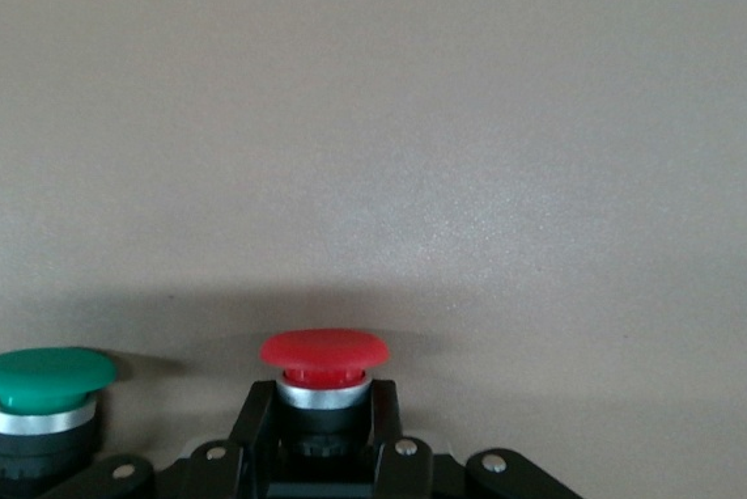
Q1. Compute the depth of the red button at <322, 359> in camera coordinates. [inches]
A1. 5.7 in

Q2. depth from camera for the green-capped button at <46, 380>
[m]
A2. 0.152 m

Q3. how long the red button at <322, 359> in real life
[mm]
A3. 37 mm

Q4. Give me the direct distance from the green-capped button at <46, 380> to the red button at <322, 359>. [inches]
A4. 3.4 in

